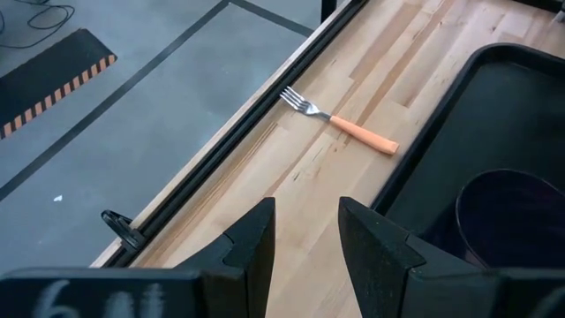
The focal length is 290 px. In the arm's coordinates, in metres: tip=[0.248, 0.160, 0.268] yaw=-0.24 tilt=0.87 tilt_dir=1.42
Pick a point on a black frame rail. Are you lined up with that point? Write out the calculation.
Black frame rail: at (122, 257)
Spot straight below the gripper: (319, 289)
Gap right in the picture ≈ -0.258 m
Gap up in the picture ≈ 0.040 m
Picture right, in the arm's axes = (cos(yaw), sin(yaw)) = (cos(-0.24), sin(-0.24)) = (0.971, -0.238)
Picture up, in the arm's axes = (-sin(yaw), cos(yaw)) = (0.238, 0.971)
Move = gap right × picture right + gap up × picture up = -0.258 × (0.971, -0.238) + 0.040 × (0.238, 0.971) = (-0.241, 0.100) m
Target = tip + move = (0.248, 0.160) + (-0.241, 0.100) = (0.007, 0.260) m
Length of the move = √((-0.241)² + 0.100²) = 0.261 m
Lined up (within 0.02 m)? 0.261 ≥ 0.02, so no
